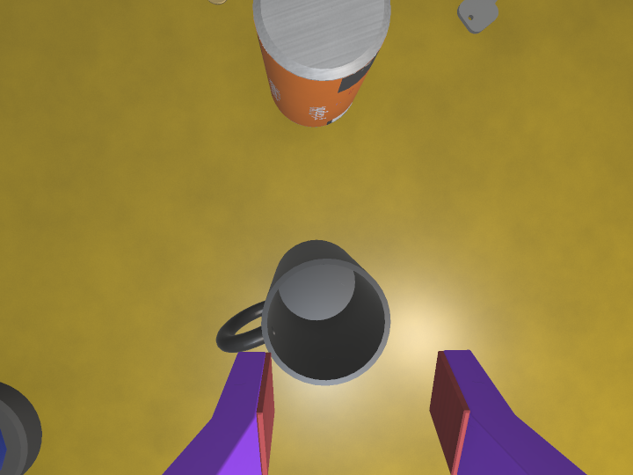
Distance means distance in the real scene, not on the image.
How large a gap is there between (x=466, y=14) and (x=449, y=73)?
0.145 ft

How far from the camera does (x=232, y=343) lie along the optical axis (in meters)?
0.22

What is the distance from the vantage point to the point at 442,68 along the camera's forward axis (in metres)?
0.31

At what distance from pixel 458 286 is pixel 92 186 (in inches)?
11.77

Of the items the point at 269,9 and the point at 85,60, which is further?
the point at 85,60

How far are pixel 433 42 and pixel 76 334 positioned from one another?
1.184 ft

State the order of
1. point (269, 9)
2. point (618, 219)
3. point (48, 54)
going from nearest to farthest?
point (269, 9)
point (48, 54)
point (618, 219)

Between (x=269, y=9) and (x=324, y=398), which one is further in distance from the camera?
(x=324, y=398)

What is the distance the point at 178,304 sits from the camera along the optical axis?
31.6 cm

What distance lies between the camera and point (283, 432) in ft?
1.08

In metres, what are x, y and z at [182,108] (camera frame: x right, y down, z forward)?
(-0.102, -0.098, 0.304)

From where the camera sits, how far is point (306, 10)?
0.610ft

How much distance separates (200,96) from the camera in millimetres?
304

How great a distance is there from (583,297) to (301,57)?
30.1cm

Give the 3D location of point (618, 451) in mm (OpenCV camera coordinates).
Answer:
(260, 184, 343)

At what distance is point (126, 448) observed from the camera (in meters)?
0.32

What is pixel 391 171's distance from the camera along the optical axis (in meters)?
0.32
